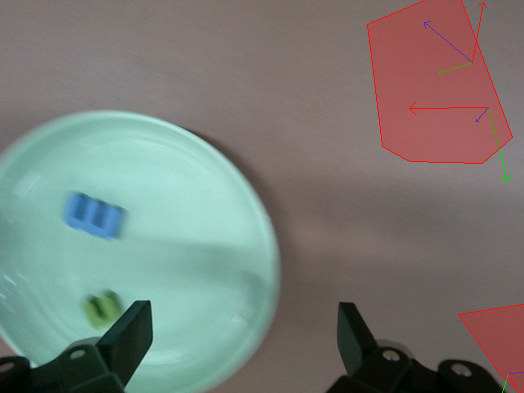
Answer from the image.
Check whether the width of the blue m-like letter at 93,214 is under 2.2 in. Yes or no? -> Yes
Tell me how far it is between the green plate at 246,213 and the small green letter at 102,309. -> 5.1 in
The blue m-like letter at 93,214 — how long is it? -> 1.5 in
